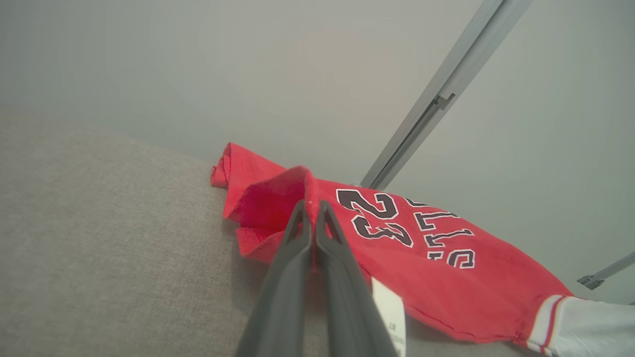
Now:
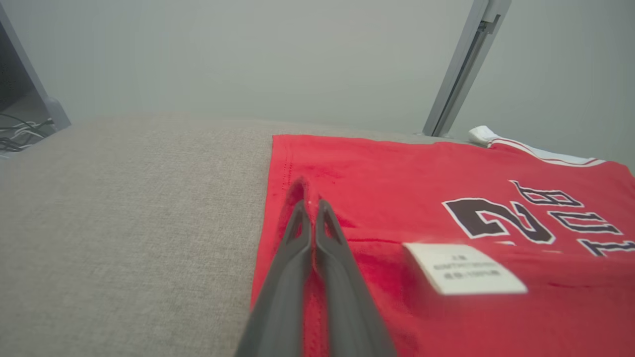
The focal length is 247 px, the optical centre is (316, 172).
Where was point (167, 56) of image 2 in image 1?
[52, 24]
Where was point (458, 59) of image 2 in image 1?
[406, 126]
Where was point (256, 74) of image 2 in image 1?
[176, 79]
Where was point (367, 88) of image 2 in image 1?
[309, 130]
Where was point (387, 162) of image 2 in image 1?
hidden
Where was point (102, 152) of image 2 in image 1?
out of view
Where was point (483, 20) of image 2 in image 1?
[438, 94]
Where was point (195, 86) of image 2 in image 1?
[86, 71]
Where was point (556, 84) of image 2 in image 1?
[487, 170]
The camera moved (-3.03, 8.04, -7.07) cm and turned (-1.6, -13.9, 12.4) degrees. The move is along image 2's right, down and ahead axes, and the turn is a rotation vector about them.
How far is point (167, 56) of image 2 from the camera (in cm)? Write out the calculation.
Match in image 1: (52, 24)
Lens distortion: too large to triangulate
Estimated depth ≈ 45.6 cm
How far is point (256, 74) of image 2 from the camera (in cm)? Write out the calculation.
Match in image 1: (176, 79)
Lens distortion: small
With the camera's turn undone = (176, 79) rotated by (1.6, 13.9, -12.4) degrees = (230, 104)
Shift in y = 104 - 74 = 30 px
Pixels from centre = 104 - 172 = -68 px
Depth = (focal length * move down - pixels from centre * move ahead) / shift = (247 * 8.04 - (-68) * (-7.07)) / 30 = (1985.88 - 480.76) / 30 = 1505.12 / 30 = 50.2 cm
